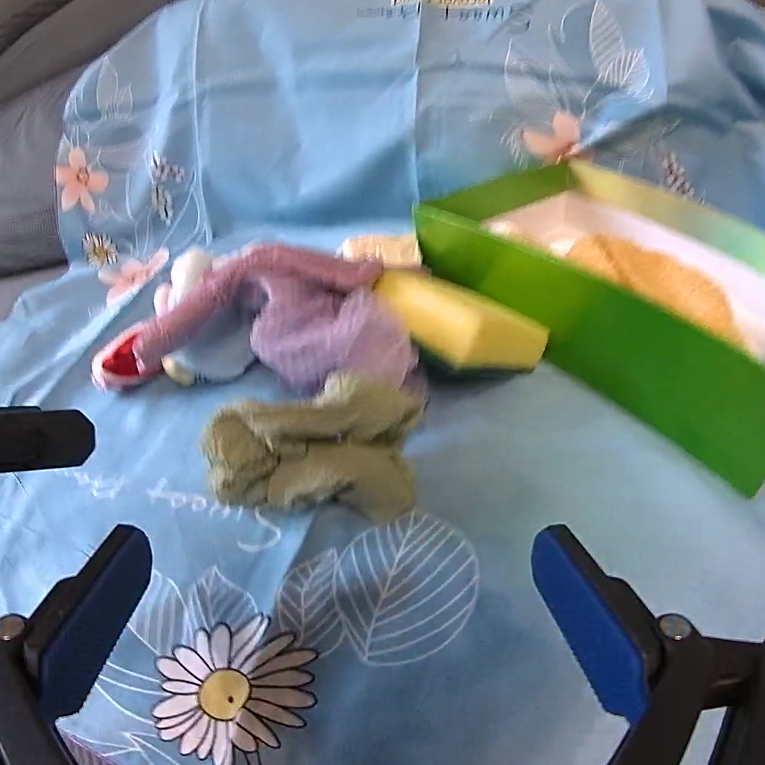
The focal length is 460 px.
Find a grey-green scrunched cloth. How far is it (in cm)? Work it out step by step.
Pixel: (334, 445)
Endpoints: (206, 428), (401, 452)
Size in the image = sqrt((401 - 206)^2 + (452 - 428)^2) = 196 px
True size ≈ 8.0 cm
Distance = focal length * true size / size in the image = 460 * 8.0 / 196 = 18.8 cm
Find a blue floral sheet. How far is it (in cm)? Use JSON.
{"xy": [325, 683], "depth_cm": 14.8}
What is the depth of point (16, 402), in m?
0.335
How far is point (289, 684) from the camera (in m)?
0.148
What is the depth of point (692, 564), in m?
0.147
